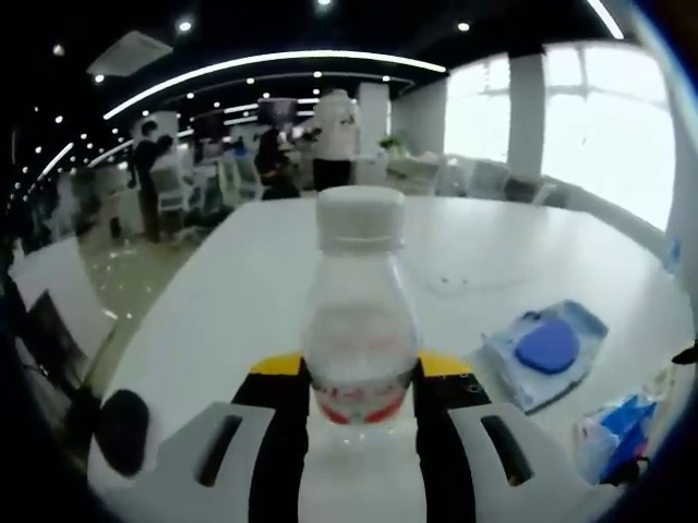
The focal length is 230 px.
What is the depth value of the wipes pack at column 545, row 349 (centimeters)? Roughly is fine. Leave out the unit.
19
What is the depth value of the spot at pixel column 454, row 107 (centimeters)? Roughly is fine. Leave out the unit.
335
What is the depth value of the spot at pixel column 309, row 257 (centimeters)? Roughly is fine. Leave out the unit.
41
What is the depth value of the spot at pixel column 417, row 375 (centimeters)? Roughly is fine. Leave out the unit.
9
